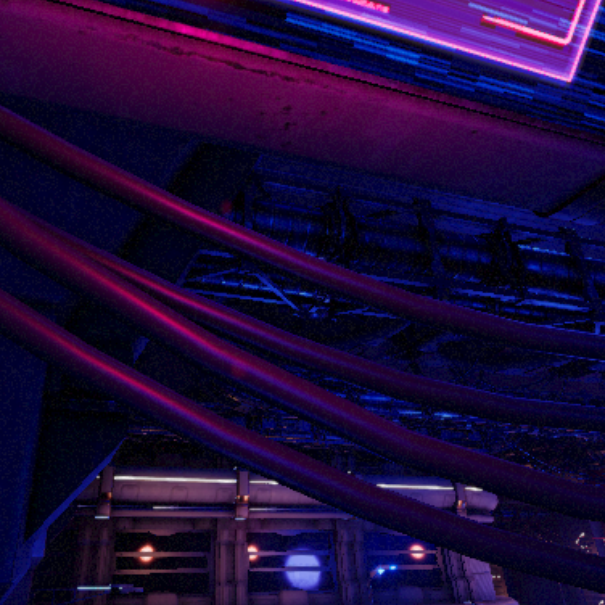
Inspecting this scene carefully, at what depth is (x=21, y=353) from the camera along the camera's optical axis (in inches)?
133

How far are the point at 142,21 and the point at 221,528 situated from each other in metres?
20.4

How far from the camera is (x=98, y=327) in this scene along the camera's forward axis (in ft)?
14.2

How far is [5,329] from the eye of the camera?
1.42 meters

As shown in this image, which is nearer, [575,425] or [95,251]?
[95,251]

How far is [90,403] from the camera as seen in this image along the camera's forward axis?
3.98 meters

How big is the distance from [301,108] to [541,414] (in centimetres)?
163

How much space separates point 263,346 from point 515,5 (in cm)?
182

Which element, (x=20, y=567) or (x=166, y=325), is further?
(x=20, y=567)

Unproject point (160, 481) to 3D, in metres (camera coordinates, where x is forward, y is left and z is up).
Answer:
(18.51, 5.28, -6.49)

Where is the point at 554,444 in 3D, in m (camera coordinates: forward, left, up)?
(30.42, -13.22, -7.57)

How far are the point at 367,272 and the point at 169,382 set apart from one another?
52.8 ft

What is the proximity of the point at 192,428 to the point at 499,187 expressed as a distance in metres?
2.10

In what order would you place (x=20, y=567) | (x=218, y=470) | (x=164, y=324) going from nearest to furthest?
(x=164, y=324) < (x=20, y=567) < (x=218, y=470)

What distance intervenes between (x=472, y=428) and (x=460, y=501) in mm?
7888

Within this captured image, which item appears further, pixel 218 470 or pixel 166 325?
pixel 218 470

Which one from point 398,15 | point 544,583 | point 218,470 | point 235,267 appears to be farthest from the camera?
point 544,583

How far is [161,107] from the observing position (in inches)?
81.7

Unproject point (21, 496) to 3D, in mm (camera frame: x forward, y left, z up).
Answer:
(3062, 1764, -1210)

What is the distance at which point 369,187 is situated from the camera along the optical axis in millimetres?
9875

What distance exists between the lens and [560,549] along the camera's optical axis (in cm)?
192

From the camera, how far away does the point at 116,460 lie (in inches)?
742

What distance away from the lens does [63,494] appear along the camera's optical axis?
3737 mm
